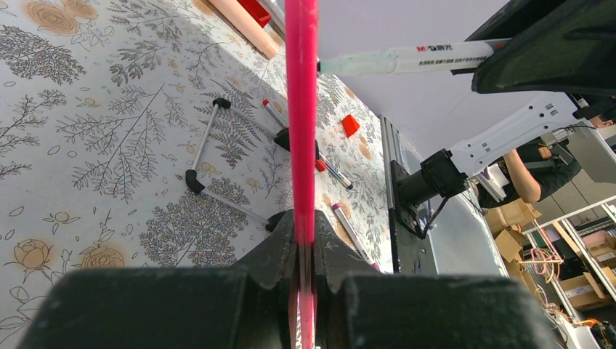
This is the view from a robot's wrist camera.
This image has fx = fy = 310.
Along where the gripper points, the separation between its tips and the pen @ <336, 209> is 181 mm.
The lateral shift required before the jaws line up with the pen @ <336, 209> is 42 mm to the right.
